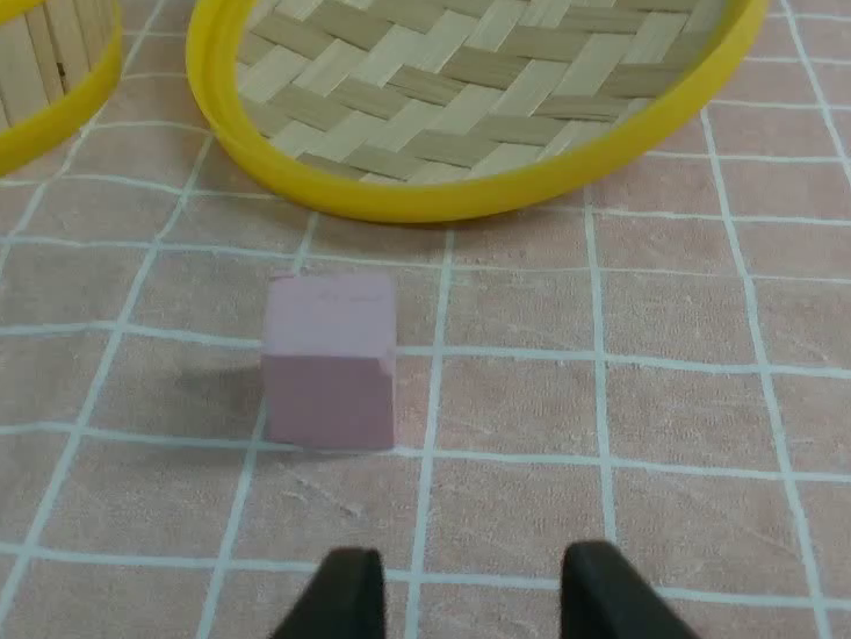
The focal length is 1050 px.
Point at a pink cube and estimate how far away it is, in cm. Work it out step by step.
Position in the image: (330, 358)
Edge pixels: (329, 274), (329, 450)
Apparent size = 450 - 274 = 176 px
True size ≈ 4.7 cm
Distance = focal length · true size / apparent size = 1050 · 4.7 / 176 = 28.0 cm
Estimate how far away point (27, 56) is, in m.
0.373
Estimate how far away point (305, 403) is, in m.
0.273
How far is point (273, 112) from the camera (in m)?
0.406
